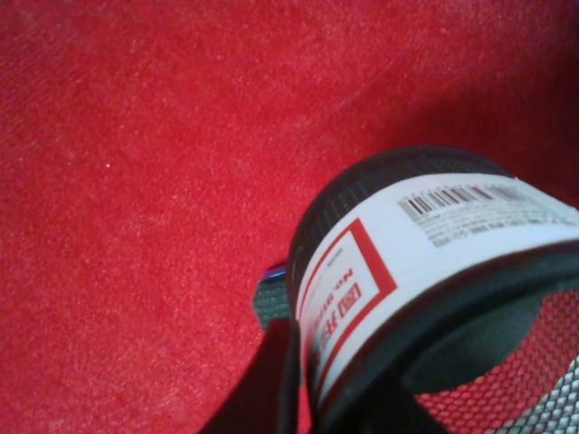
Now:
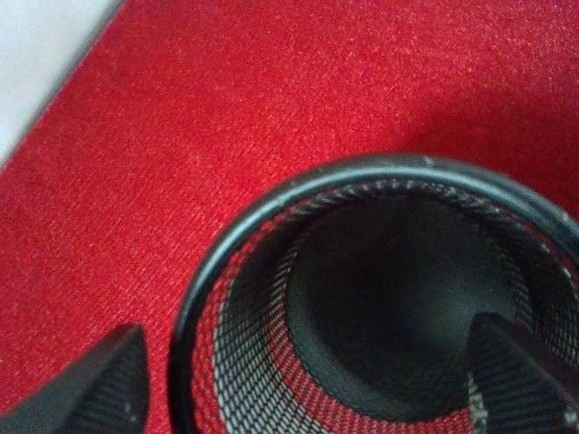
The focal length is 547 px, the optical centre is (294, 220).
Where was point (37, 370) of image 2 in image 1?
out of view
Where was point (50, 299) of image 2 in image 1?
out of view
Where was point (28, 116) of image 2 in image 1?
out of view
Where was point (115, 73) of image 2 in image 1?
out of view
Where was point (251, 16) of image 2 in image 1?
out of view
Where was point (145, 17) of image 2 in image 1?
out of view
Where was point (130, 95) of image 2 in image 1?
out of view
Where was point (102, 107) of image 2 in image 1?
out of view
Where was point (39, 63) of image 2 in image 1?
out of view
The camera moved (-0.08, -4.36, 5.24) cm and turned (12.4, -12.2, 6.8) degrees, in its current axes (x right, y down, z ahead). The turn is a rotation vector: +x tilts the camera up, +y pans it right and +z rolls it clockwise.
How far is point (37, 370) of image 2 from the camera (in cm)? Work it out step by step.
In image 1: out of view, so can't triangulate
Estimated depth: about 20.8 cm
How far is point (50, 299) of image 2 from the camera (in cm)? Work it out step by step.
In image 1: out of view, so can't triangulate
Estimated depth: about 20.7 cm
